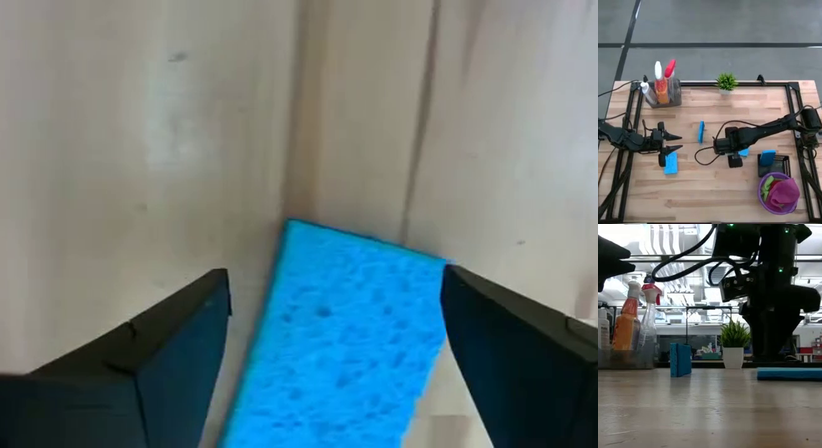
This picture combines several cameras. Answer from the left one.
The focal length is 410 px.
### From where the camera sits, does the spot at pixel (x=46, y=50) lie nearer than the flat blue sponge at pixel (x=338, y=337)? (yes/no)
yes

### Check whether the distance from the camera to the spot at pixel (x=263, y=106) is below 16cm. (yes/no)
yes

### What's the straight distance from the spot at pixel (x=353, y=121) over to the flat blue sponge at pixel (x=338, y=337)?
The real-world distance between the spot at pixel (x=353, y=121) and the flat blue sponge at pixel (x=338, y=337) is approximately 7.5cm.

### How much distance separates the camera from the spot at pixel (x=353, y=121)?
The distance between the lens and the spot at pixel (x=353, y=121) is 13.4cm.

